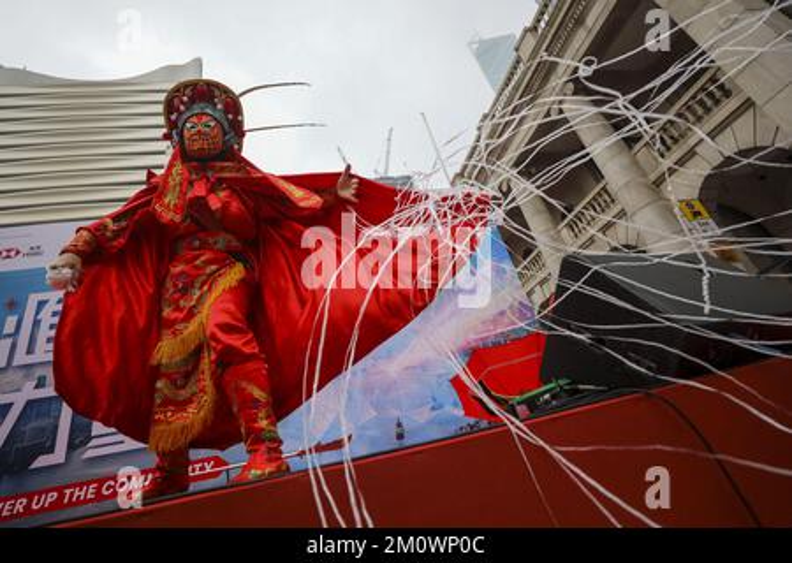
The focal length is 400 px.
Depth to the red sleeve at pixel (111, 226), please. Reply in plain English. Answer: The distance between the lens and the red sleeve at pixel (111, 226) is 178 cm.
